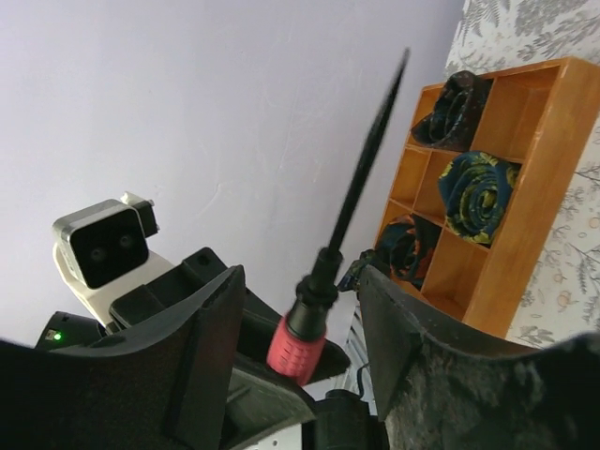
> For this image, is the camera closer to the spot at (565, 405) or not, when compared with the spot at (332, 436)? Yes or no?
yes
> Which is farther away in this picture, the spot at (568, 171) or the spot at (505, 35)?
Probably the spot at (505, 35).
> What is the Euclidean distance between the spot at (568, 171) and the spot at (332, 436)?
Approximately 344 millimeters.
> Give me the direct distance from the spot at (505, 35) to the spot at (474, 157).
~209 millimeters
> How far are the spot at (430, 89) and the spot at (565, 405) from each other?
Straight line: 536 millimeters.
